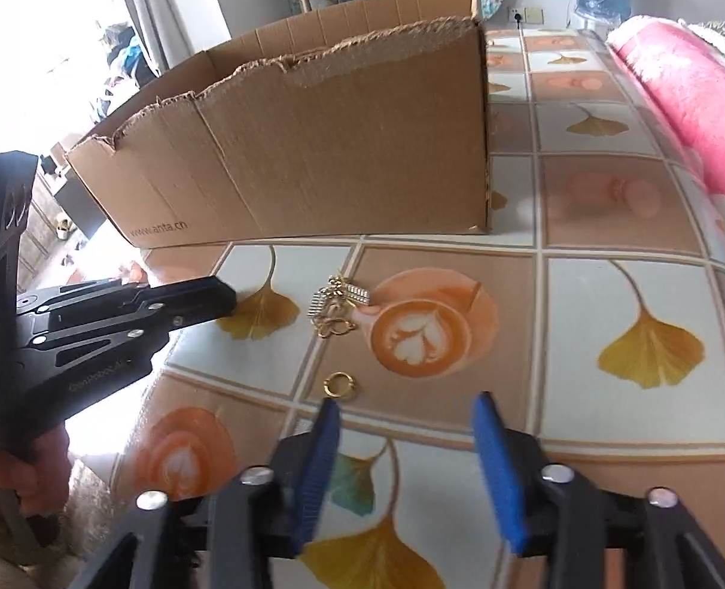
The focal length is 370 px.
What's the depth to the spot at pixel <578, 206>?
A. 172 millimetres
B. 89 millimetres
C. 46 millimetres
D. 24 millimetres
A
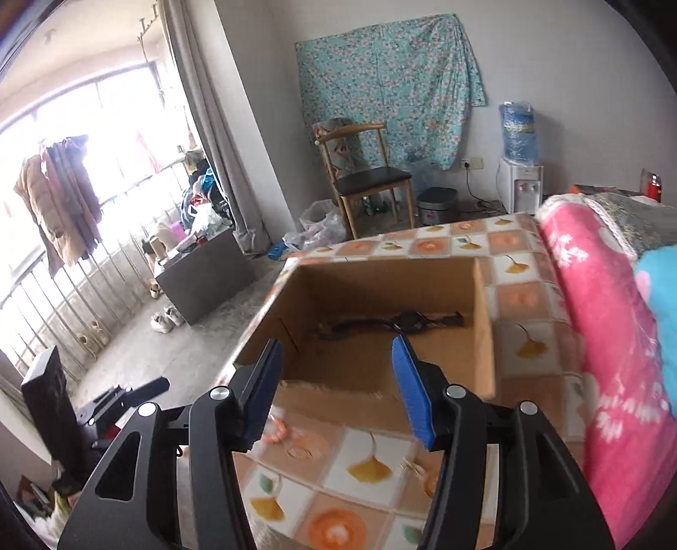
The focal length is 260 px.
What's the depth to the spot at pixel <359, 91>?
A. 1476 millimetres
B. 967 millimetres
A
